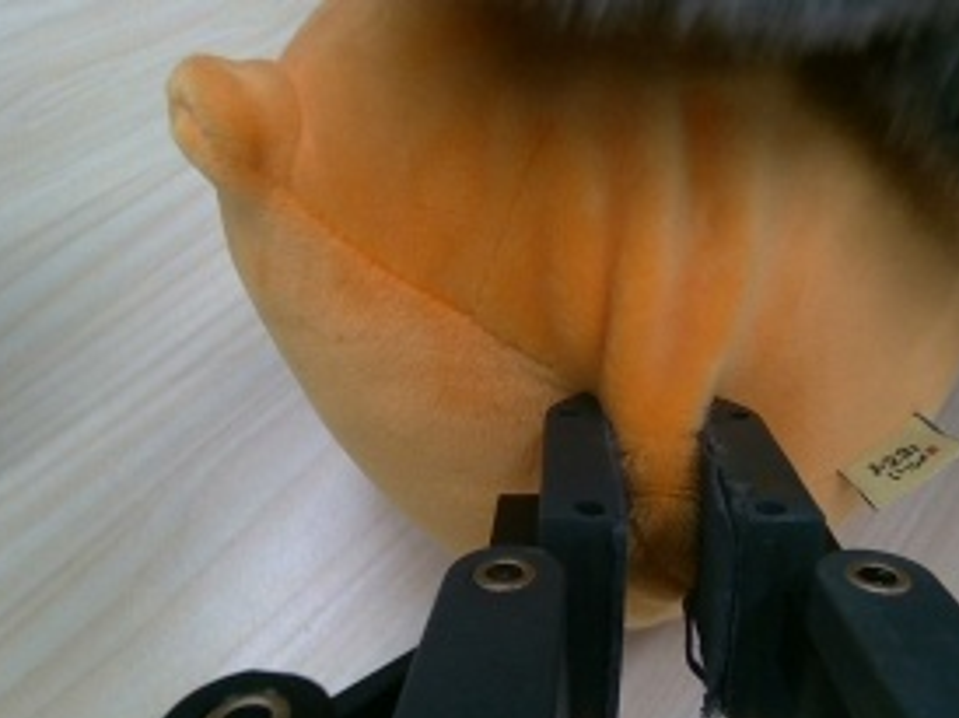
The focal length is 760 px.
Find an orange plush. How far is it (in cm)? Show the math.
Location: (628, 166)
Edges: (438, 534), (638, 48)
Span in pixels = √((638 - 438)² + (534 - 48)²) = 526 px
True span ≈ 7.8 cm
Distance from the camera = focal length · true span / span in pixels = 760 · 7.8 / 526 = 11.3 cm
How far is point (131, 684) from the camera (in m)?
0.15
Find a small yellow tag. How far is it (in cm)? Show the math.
Location: (911, 457)
Edges: (862, 495), (942, 432)
Span in pixels = √((942 - 862)² + (495 - 432)²) = 102 px
True span ≈ 1.6 cm
Distance from the camera = focal length · true span / span in pixels = 760 · 1.6 / 102 = 11.9 cm
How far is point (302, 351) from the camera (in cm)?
10.1
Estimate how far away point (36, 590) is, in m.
0.16
